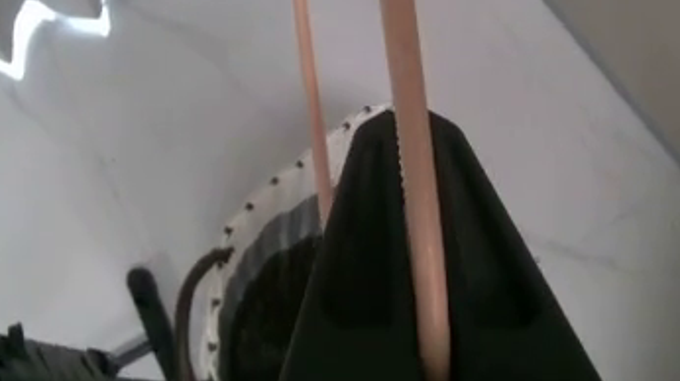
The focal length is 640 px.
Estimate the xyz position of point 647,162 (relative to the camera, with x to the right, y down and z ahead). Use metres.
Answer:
(0.595, -0.055, 1.218)

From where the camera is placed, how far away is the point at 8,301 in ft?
3.30

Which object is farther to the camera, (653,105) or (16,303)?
(653,105)

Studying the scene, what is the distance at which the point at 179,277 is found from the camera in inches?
41.44

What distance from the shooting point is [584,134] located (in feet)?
3.98

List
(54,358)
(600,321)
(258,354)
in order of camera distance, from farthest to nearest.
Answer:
(600,321) → (258,354) → (54,358)

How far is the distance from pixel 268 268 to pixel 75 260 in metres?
0.34

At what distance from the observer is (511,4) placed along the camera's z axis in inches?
50.26

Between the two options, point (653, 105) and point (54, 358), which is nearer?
point (54, 358)

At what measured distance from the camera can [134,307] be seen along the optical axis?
102.6cm

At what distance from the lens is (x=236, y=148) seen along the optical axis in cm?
113.2

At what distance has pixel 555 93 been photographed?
1.23m

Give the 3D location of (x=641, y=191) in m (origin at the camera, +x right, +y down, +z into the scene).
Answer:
(0.573, 0.002, 1.200)

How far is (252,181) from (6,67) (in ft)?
1.56

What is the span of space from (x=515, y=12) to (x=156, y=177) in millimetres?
775

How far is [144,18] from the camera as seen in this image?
3.826 feet

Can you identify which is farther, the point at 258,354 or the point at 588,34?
the point at 588,34

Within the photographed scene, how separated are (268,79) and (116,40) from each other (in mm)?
284

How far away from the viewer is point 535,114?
47.68 inches

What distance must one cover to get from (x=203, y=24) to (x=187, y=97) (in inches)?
5.97

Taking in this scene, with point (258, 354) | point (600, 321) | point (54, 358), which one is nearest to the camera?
point (54, 358)

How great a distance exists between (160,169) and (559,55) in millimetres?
801

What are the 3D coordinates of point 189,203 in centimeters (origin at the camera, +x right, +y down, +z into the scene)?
(-25.7, 2.1, 109.0)
